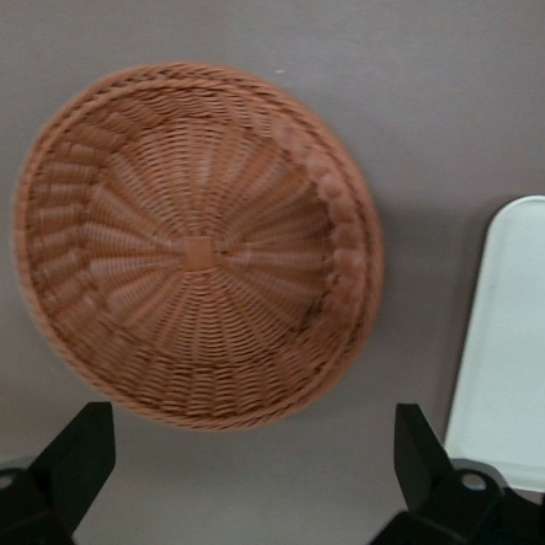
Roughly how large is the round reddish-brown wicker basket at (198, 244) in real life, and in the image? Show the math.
True size ≈ 28.7 cm
Edges: (15, 246), (381, 246)
Size in the image = 381 − 15 = 366 px
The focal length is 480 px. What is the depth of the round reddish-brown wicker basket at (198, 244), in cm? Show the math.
Distance = focal length × true size ÷ size in the image = 480 × 28.7 ÷ 366 = 37.6 cm
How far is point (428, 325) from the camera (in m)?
0.413
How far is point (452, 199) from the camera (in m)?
0.383
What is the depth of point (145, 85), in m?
0.331
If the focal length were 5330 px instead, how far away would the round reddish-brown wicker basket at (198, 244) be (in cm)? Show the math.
Distance = focal length × true size ÷ size in the image = 5330 × 28.7 ÷ 366 = 418.0 cm
